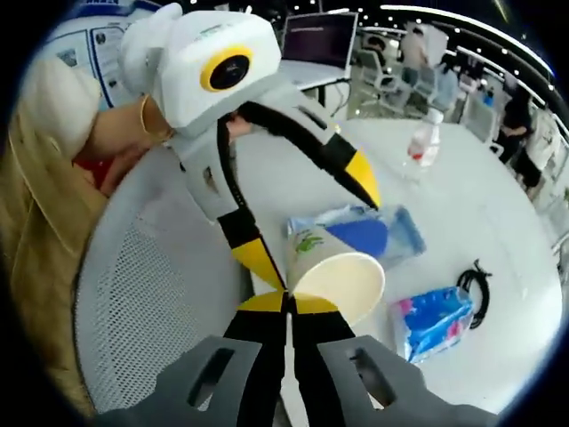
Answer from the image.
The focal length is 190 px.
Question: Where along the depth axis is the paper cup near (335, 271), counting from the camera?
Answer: I'd say 114 mm.

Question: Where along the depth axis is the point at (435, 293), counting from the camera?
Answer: I'd say 200 mm.

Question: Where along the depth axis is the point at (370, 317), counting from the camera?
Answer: I'd say 204 mm.

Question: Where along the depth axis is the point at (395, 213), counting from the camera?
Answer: I'd say 284 mm.

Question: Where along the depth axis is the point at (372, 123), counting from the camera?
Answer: I'd say 531 mm.

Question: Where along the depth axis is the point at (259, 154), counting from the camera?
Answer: I'd say 432 mm.

